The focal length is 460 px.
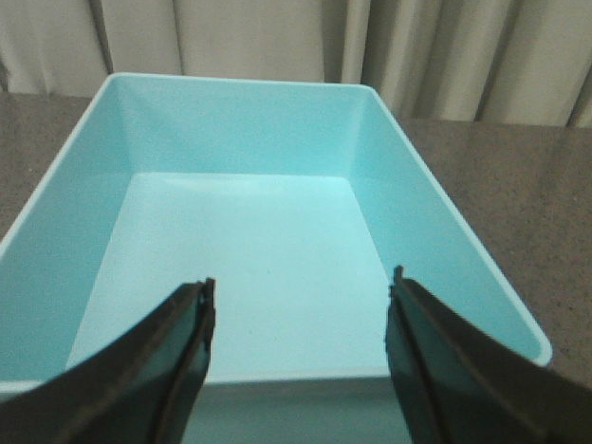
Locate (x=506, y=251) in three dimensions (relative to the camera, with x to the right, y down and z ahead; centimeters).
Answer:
(18.5, 2.6, 41.5)

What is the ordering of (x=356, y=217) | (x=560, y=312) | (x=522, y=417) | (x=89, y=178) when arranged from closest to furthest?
(x=522, y=417) → (x=89, y=178) → (x=560, y=312) → (x=356, y=217)

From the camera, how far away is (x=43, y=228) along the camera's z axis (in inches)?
10.03

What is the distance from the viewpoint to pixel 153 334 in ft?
0.286

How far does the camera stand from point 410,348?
0.329ft

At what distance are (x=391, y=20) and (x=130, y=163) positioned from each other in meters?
0.378

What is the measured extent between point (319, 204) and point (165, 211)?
141 millimetres

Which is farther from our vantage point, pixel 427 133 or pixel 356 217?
pixel 427 133

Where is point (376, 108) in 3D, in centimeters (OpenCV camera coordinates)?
(7.1, -10.1, 41.1)

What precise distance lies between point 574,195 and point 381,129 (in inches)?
10.10

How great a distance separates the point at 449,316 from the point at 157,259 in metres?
0.302

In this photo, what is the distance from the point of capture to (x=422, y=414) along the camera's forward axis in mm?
93

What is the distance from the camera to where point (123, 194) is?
417 millimetres

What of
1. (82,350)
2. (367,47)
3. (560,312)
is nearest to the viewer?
(82,350)

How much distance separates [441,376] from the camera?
0.282 feet

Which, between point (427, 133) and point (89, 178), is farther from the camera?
point (427, 133)

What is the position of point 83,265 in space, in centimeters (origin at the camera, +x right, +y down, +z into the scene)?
(-14.1, 2.8, 31.2)

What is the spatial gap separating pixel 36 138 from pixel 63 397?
20.17 inches

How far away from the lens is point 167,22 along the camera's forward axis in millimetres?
545

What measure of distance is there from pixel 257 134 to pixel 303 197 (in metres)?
0.076

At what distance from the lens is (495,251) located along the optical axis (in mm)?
412

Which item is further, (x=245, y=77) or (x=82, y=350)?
(x=245, y=77)

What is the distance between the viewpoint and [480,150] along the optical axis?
1.888 ft
